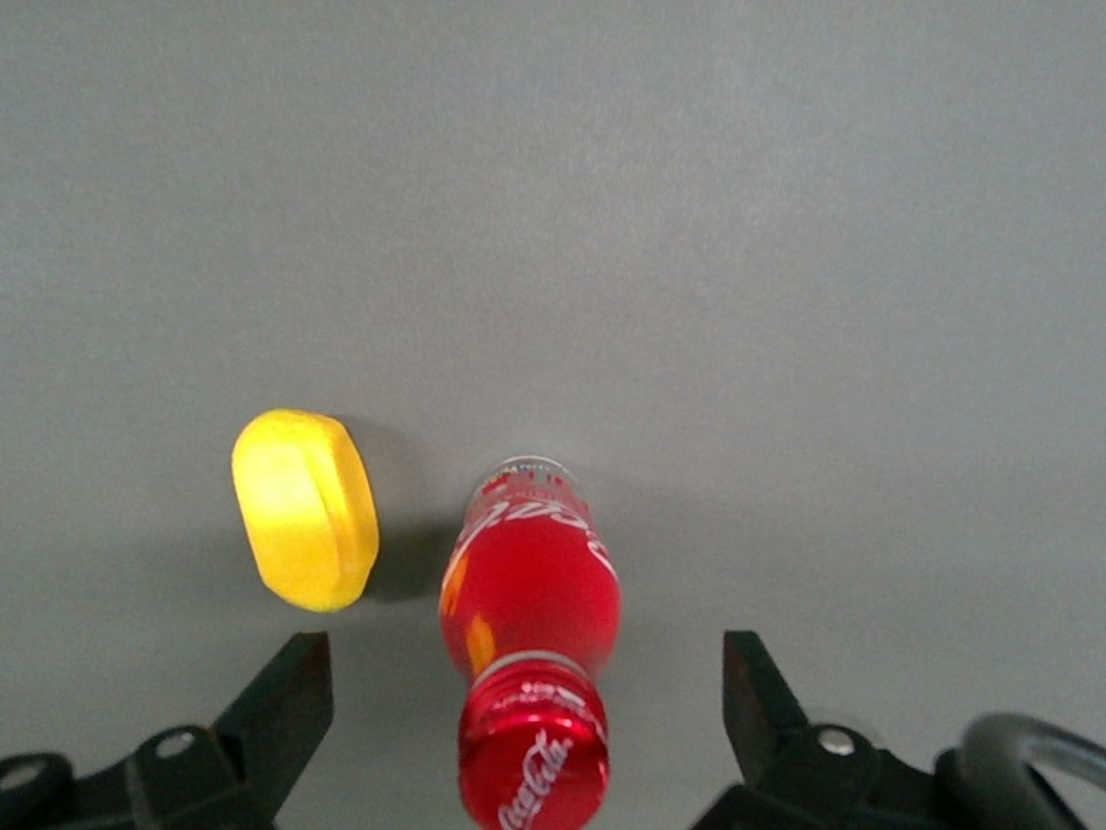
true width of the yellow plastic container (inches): 2
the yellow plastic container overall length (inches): 3
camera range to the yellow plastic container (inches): 9
